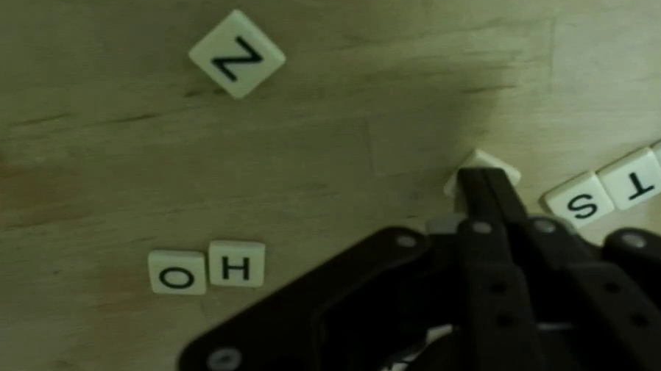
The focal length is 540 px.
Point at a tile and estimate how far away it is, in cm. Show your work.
Location: (234, 54)
Edge pixels: (212, 31), (262, 81)
Size in pixels = sqrt((262 - 212)**2 + (81 - 31)**2) = 71 px
Physical size ~ 1.8 cm
Distance = focal length * physical size / size in pixels = 540 * 1.8 / 71 = 13.7 cm
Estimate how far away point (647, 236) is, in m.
0.120
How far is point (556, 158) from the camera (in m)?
0.176
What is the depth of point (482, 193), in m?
0.147
